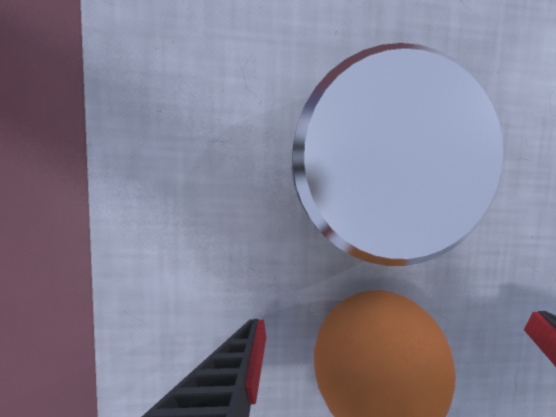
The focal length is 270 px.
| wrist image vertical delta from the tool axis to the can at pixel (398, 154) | up 6.5 centimeters |
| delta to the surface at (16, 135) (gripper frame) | left 16.5 centimeters, up 6.8 centimeters, forward 4.8 centimeters |
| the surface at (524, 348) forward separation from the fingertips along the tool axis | 2.2 centimeters |
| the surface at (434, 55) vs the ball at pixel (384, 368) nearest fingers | the ball at pixel (384, 368) |
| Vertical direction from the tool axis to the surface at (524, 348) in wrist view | down |
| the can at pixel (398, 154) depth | 9.8 centimeters |
